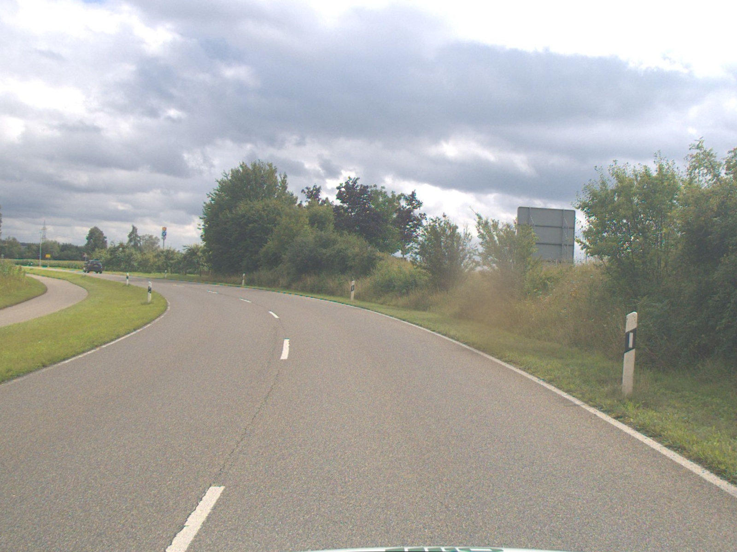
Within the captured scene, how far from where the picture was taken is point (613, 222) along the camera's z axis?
647 inches

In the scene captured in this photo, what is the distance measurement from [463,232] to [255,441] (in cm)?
2596

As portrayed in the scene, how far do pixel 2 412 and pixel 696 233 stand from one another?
994cm

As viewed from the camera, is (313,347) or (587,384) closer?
(587,384)

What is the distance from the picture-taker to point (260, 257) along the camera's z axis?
66.4 m

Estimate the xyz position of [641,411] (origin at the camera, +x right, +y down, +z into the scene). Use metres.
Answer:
(2.95, 1.40, 7.91)

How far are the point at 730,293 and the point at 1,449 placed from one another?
958 centimetres

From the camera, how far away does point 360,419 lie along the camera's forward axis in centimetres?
795

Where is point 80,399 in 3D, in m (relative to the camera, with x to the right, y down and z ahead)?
(-3.56, 1.46, 9.42)

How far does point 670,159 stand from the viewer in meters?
16.0

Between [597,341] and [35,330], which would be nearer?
[597,341]

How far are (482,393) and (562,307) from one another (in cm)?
1081

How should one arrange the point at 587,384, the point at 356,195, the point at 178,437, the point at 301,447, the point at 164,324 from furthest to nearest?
1. the point at 356,195
2. the point at 164,324
3. the point at 587,384
4. the point at 178,437
5. the point at 301,447

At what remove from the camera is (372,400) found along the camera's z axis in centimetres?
907

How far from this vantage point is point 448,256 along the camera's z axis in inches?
1283

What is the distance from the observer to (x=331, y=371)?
1179 centimetres

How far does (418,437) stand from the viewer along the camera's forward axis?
7.02 meters

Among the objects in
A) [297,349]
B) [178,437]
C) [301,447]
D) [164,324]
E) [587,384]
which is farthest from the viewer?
[164,324]

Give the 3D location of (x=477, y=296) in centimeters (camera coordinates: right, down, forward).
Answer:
(385, 69, 2614)

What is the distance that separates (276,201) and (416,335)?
2205 inches

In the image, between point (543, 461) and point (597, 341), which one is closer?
point (543, 461)

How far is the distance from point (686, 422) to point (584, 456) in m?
2.00

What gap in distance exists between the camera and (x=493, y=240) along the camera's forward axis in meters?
25.4
